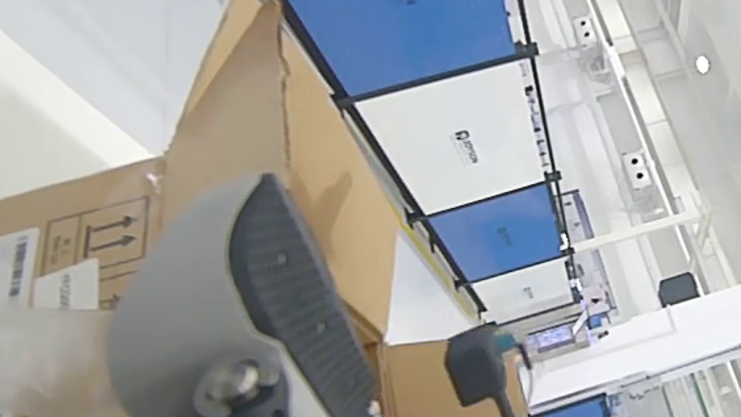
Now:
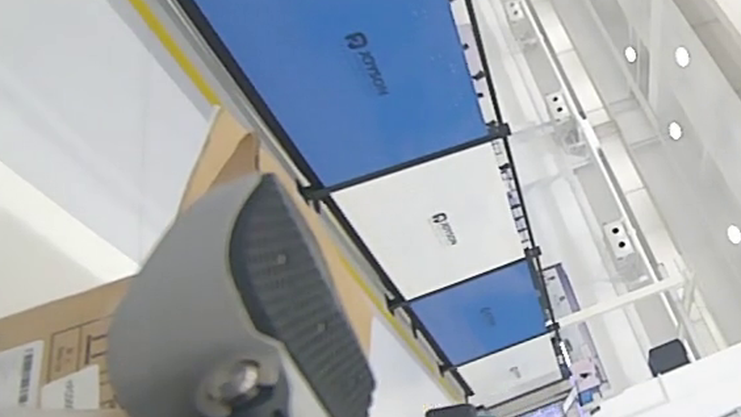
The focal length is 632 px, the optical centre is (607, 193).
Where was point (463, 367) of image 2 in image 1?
[477, 284]
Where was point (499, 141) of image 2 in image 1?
[526, 61]
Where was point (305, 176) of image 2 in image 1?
[329, 84]
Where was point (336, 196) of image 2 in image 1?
[360, 106]
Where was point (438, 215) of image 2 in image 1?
[460, 132]
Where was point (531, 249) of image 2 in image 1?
[551, 173]
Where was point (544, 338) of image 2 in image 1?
[558, 262]
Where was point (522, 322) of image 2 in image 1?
[537, 245]
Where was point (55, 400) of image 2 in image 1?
[50, 296]
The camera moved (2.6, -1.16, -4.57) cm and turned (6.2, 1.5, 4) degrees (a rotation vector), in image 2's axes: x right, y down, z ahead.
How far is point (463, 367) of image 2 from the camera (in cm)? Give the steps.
Same point in image 1: (477, 284)
Lens distortion: small
With the camera's turn undone = (477, 284) rotated by (-6.2, -1.5, -4) degrees = (466, 366)
Shift in x = 466 - 463 = 3 px, too small to triangulate
Estimated depth: about 540.2 cm
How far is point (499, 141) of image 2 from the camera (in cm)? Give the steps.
Same point in image 1: (526, 61)
Lens distortion: small
With the camera's turn undone = (526, 61) rotated by (-6.2, -1.5, -4) degrees = (504, 137)
Shift in x = 504 - 499 = 5 px, too small to triangulate
Estimated depth: about 355.9 cm
